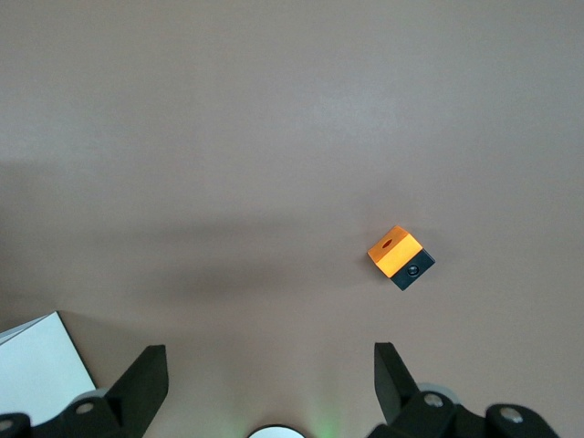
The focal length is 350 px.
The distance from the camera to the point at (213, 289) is 64 cm.
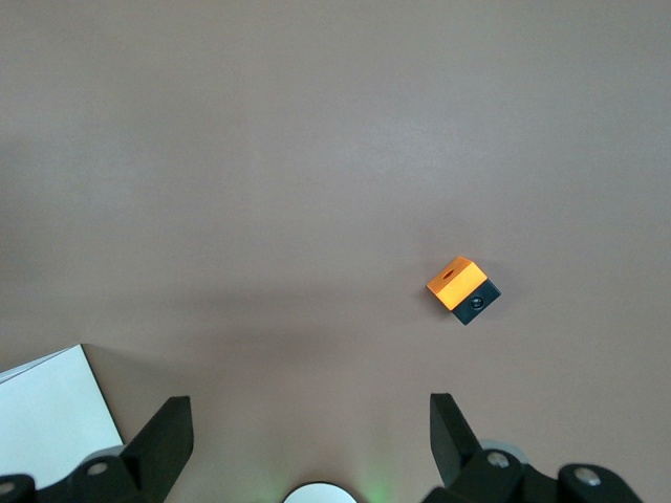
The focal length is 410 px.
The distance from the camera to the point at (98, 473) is 10 cm.
